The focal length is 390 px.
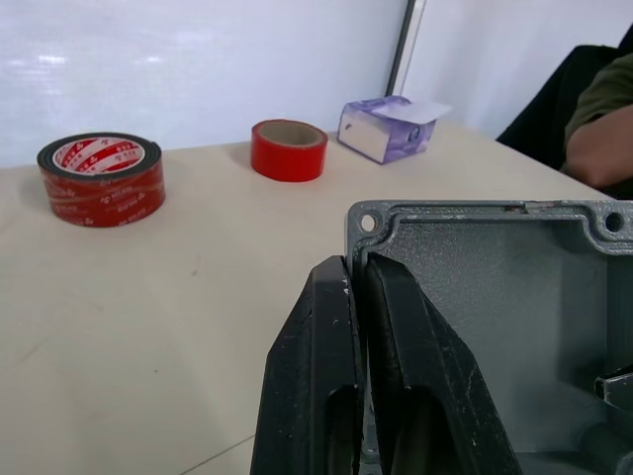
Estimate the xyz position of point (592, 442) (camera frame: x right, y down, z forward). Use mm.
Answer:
(75, 56, 103)

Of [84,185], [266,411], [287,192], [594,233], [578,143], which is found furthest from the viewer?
[578,143]

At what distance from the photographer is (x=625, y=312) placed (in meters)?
0.105

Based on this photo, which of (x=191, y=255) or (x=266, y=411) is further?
(x=191, y=255)

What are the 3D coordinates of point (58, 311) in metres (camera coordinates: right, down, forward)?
(-0.179, 0.051, 0.266)

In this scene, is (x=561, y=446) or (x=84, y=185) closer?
(x=561, y=446)

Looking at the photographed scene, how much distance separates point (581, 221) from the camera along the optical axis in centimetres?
9.5

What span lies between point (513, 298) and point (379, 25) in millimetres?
848

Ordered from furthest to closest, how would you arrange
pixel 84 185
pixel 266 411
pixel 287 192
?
pixel 287 192 → pixel 84 185 → pixel 266 411

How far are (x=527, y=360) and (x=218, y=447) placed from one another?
0.171 meters

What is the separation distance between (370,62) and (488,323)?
85.2 cm

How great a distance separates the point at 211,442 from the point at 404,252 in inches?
6.78

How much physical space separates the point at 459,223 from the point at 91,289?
281mm

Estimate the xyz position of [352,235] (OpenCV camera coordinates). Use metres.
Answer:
(0.009, -0.001, 0.092)

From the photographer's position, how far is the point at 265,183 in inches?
18.14

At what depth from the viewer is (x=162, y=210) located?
15.07 inches

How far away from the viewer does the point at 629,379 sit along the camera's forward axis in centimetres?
9.9

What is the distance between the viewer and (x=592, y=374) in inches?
4.20

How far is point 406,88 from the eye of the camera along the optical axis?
3.097 ft

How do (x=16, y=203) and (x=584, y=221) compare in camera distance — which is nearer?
(x=584, y=221)

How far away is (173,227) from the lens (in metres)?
0.362

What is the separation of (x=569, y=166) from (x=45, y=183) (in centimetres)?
85.5

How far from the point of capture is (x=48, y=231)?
13.05 inches
